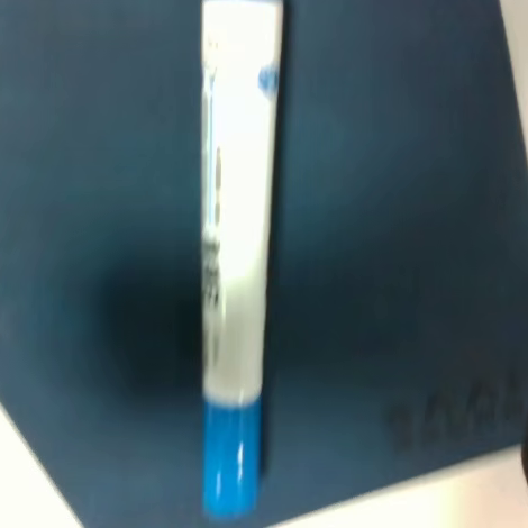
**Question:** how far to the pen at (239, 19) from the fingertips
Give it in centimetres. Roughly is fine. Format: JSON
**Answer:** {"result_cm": 8}

